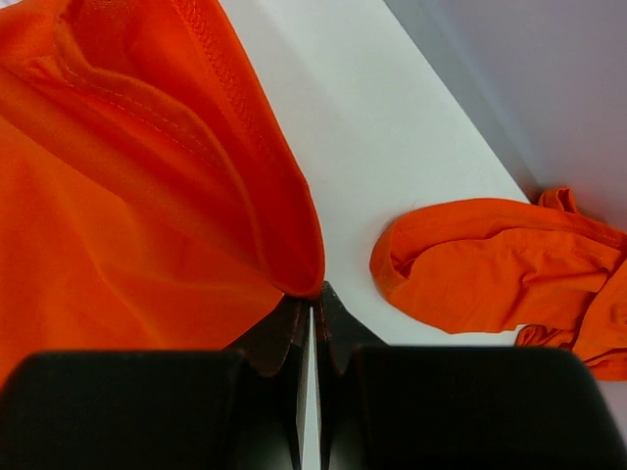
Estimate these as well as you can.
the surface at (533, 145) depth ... 0.32 m
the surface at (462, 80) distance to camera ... 0.28 m
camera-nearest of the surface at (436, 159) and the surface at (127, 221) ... the surface at (127, 221)
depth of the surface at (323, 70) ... 0.24 m
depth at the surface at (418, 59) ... 0.26 m
